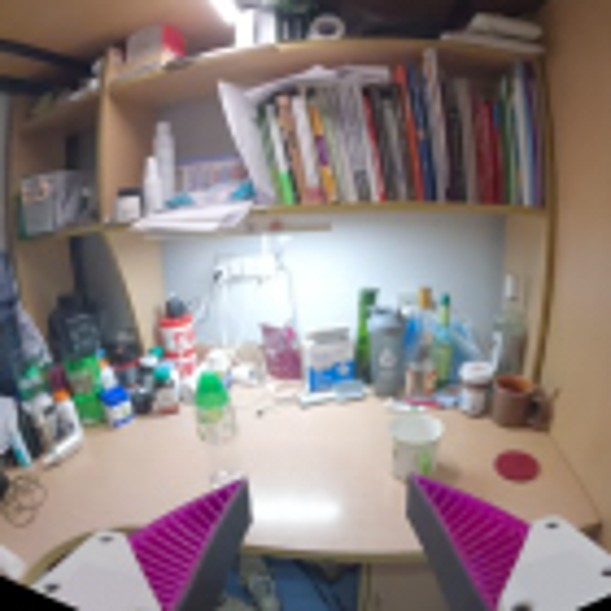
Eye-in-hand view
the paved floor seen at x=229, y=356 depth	not in view
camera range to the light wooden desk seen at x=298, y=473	0.650 meters
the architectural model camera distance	not in the image
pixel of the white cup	x=421, y=429
